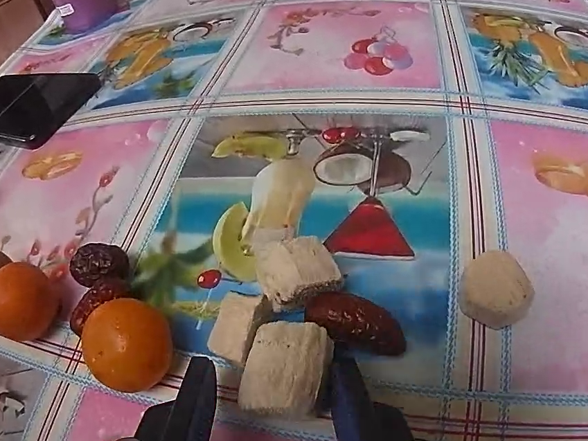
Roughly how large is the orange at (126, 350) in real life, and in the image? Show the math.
True size ~ 3.0 cm
Endpoints: (119, 298), (133, 391)
Size in the image = sqrt((133 - 119)**2 + (391 - 298)**2) = 94 px
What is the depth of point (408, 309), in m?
0.13
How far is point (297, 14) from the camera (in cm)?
27.4
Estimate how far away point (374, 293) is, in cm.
14.0
